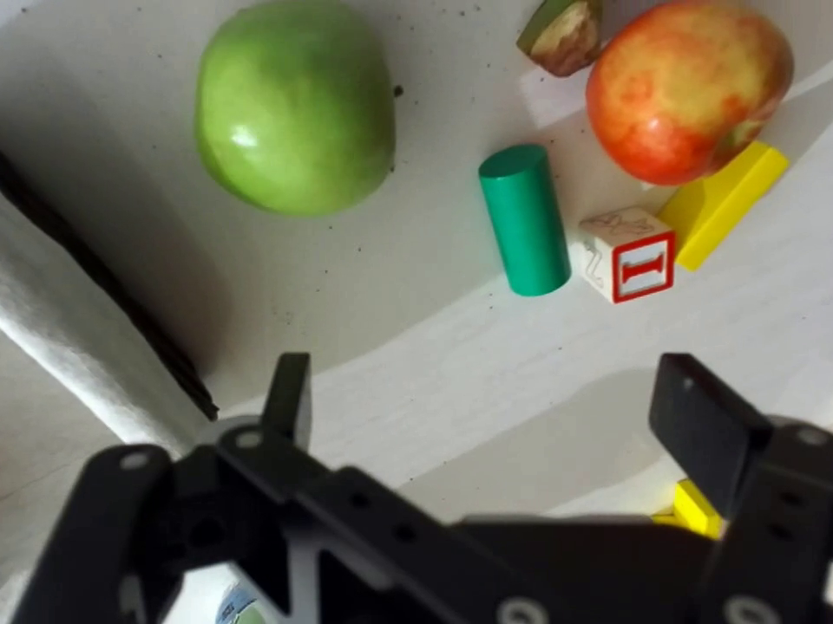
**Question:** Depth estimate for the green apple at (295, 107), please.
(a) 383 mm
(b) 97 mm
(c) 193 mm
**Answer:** c

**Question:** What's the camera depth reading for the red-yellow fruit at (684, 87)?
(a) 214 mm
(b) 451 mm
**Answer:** a

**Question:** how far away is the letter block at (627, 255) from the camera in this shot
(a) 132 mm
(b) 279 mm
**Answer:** b

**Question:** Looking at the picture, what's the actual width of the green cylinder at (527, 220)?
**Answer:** 28 mm.

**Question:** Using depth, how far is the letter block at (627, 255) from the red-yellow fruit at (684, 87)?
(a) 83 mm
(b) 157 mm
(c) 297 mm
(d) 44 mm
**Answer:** a

